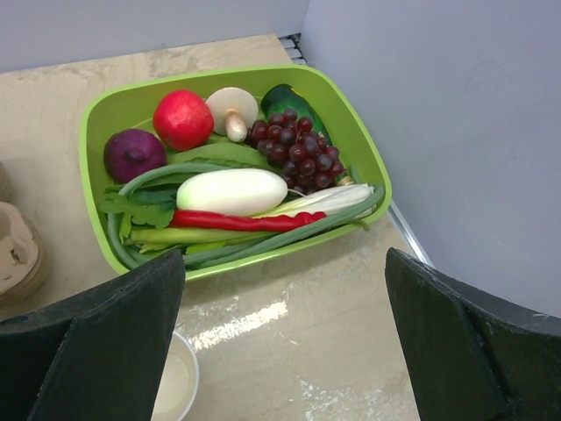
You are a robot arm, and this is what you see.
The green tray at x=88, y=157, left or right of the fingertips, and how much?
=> Looks like 9.0 inches to the left.
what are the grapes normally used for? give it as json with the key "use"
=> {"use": "eating"}
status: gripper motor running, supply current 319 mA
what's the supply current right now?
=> 319 mA
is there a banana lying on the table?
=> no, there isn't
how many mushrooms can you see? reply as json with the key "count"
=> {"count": 1}
